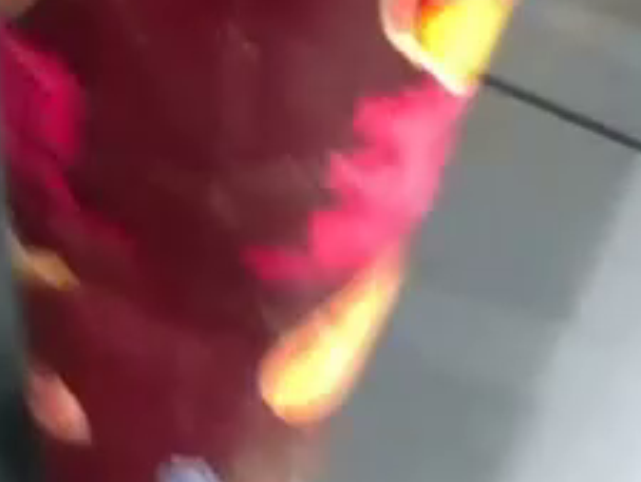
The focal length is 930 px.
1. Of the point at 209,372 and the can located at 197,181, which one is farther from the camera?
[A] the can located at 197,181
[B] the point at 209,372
[B]
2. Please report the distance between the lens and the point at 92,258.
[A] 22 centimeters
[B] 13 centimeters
[B]
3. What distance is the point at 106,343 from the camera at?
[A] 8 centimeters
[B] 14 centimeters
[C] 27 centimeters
[B]
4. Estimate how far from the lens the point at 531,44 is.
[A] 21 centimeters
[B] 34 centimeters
[B]
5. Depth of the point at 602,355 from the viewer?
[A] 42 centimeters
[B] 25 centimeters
[B]
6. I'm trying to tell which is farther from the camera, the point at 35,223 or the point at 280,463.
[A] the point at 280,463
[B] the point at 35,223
[A]
